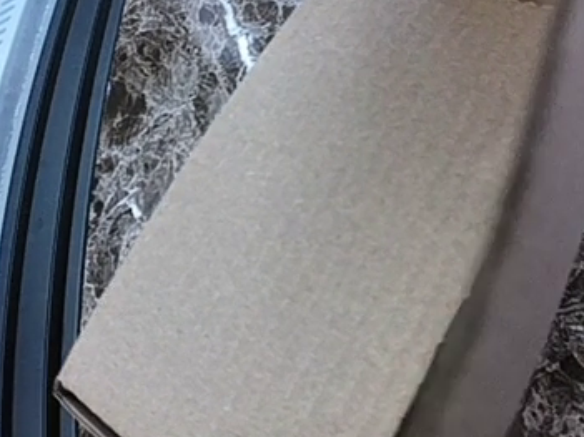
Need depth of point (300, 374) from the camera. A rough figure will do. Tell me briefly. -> About 3 in.
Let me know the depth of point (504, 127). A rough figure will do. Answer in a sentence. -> That's 3 in.
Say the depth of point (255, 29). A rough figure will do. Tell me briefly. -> Maybe 10 in.
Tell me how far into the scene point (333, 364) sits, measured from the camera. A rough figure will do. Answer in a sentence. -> It's about 3 in away.
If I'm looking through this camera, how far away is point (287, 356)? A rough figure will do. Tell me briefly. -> Roughly 3 in from the viewpoint.
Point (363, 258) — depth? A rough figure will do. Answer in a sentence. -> It's 3 in away.
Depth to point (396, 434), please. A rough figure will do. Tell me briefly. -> Around 3 in.
